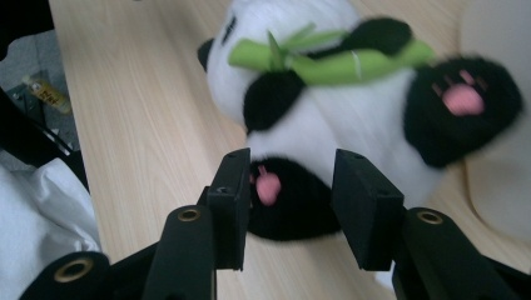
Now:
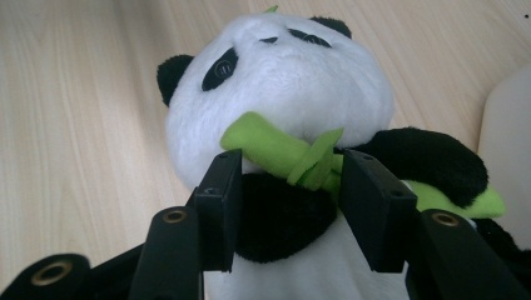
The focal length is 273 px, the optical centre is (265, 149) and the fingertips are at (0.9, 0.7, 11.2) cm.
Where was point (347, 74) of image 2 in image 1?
out of view
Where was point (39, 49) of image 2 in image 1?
[116, 61]
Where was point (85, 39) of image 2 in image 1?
[145, 48]
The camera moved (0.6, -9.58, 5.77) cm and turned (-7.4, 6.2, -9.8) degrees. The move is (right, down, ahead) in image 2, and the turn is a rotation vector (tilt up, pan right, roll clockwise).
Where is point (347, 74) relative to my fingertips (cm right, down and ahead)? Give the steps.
Same point in image 1: out of view, so can't triangulate
Estimated depth ≈ 11.4 cm
Right of the camera = (x − centre x) × depth ÷ focal length = (347 − 265) × 11.4 ÷ 273 = 3.4 cm
Down from the camera = (y − centre y) × depth ÷ focal length = (74 − 149) × 11.4 ÷ 273 = -3.1 cm
From the fingertips = (right, down, depth) − fingertips = (3.4, -3.1, 11.4) − (0.9, 0.7, 11.2) = (2.5, -3.8, 0.2) cm
Between the fingers? no
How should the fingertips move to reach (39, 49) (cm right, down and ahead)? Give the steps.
Same point in image 1: (116, 61)
Lens distortion: small
Corrected for the turn = (116, 61) rotated by (7.4, -6.2, 9.8) degrees = (88, -18)
Parallax in y = -18 − 49 = -67 px
Pixels from centre = -18 − 149 = -167 px
Depth = (focal length × move down − pixels from centre × move ahead) ÷ parallax = (273 × (-9.58) − (-167) × 5.77) ÷ (-67) = (-2615.34 − (-963.59)) ÷ (-67) = -1651.75 ÷ (-67) = 24.7 cm
Right of the camera ≈ -20.6 cm
Down from the camera ≈ -9.2 cm
From the fingertips = (right, down, depth) − fingertips = (-20.6, -9.2, 24.7) − (0.9, 0.7, 11.2) = (-21.5, -9.9, 13.5) cm
Between the fingers? no
